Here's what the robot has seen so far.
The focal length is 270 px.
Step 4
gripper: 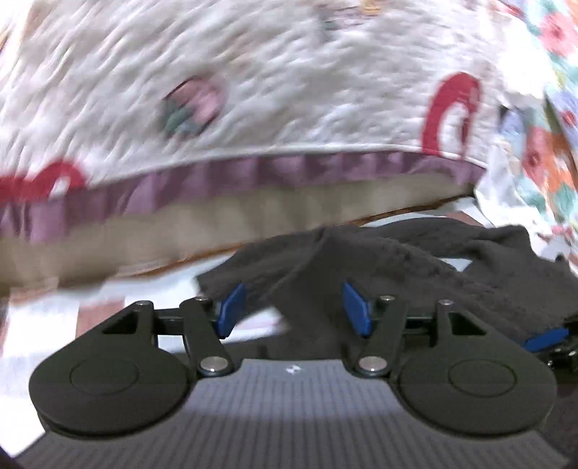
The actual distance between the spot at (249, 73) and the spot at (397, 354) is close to 11.4in.
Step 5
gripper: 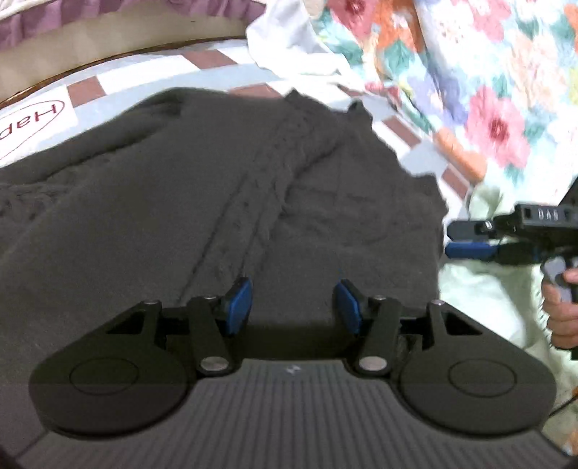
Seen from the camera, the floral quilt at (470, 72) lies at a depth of 14.8in.
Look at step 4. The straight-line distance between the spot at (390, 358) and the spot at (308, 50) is 12.4in.
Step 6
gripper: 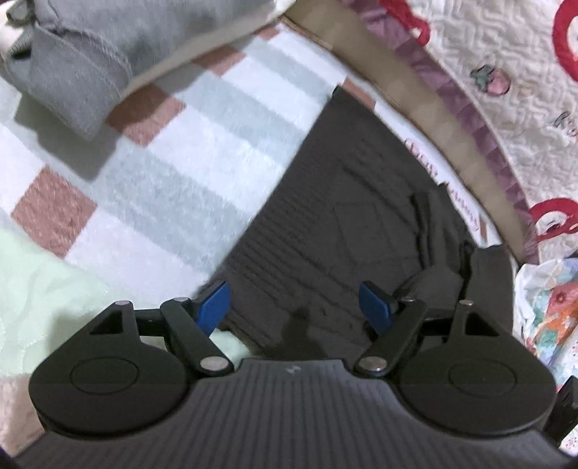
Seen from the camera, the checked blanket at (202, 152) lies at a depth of 8.8in.
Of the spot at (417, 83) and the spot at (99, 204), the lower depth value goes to the spot at (99, 204).
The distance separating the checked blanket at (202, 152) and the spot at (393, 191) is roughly 9.6in.
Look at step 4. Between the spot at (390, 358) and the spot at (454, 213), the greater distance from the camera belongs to the spot at (454, 213).
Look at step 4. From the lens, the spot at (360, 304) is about 4.2in away.
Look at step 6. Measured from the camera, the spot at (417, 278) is 12.0in away.
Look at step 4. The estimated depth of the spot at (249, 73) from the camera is 10.2in.
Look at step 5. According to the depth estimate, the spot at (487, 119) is 15.5in from the camera.
